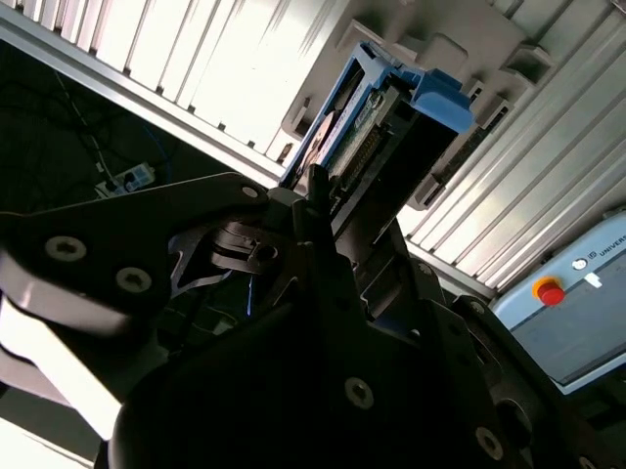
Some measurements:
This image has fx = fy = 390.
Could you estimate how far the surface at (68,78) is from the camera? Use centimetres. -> 125.0 centimeters from the camera.
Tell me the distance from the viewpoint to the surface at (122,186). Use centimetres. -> 141.2 centimeters.
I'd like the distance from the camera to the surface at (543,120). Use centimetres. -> Depth: 43.7 centimeters.
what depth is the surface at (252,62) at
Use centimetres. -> About 42.4 centimeters from the camera.
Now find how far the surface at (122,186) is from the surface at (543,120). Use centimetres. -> Roughly 136.7 centimeters.
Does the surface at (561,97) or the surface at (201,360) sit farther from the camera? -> The farther one is the surface at (561,97).
